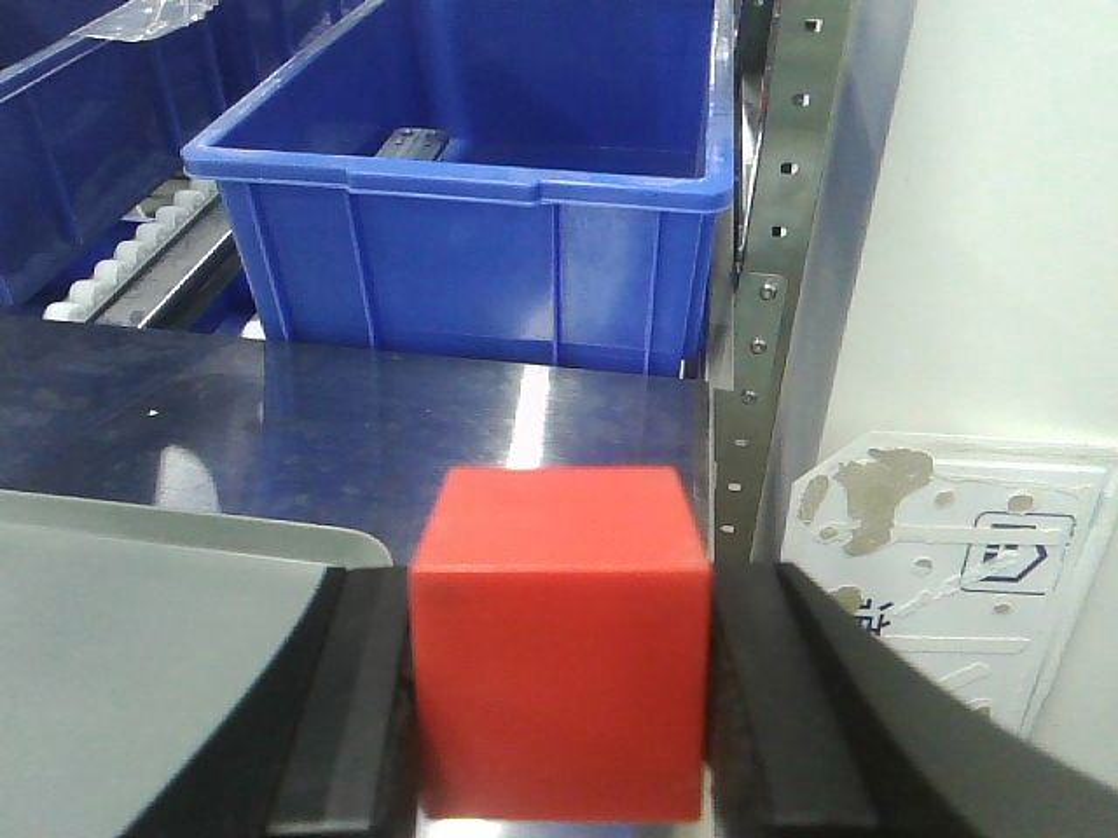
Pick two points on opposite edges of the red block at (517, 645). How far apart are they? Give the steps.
Physical size ≈ 3.3 cm
Edges: (413, 645), (708, 645)
Size in the image = 708 − 413 = 295 px
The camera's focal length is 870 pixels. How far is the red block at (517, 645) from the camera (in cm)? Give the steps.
Depth = focal length × physical size ÷ size in the image = 870 × 3.3 ÷ 295 = 9.7 cm
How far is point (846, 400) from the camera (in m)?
0.810
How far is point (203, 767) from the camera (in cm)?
8.0
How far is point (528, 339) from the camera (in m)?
0.604
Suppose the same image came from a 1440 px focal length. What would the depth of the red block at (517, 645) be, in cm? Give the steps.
Depth = focal length × physical size ÷ size in the image = 1440 × 3.3 ÷ 295 = 16.1 cm
